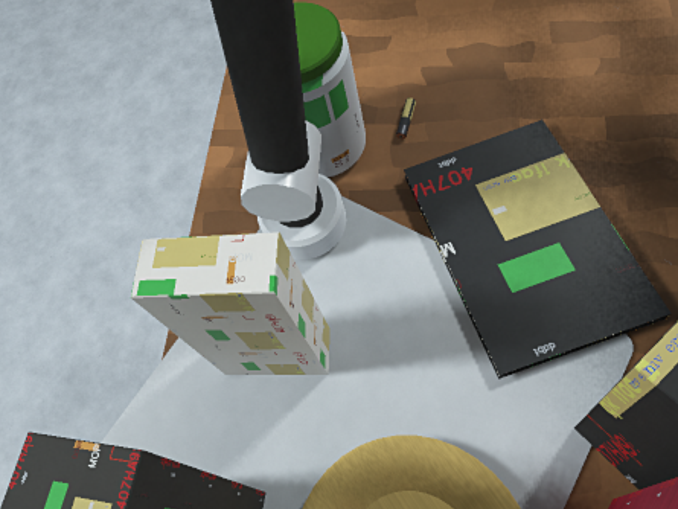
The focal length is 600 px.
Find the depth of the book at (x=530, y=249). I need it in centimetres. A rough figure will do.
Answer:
51 centimetres.
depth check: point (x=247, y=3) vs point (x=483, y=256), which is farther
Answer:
Point (x=483, y=256).
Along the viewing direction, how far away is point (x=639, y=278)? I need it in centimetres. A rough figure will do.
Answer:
48 centimetres.
